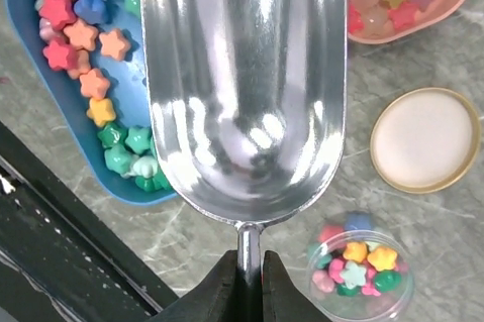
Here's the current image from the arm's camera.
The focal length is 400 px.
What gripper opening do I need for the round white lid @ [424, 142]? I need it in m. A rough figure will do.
Roughly 0.09 m.
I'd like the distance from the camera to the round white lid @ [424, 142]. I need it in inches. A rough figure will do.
Maybe 13 in.
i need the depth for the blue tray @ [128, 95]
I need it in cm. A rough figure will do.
The depth is 32 cm.
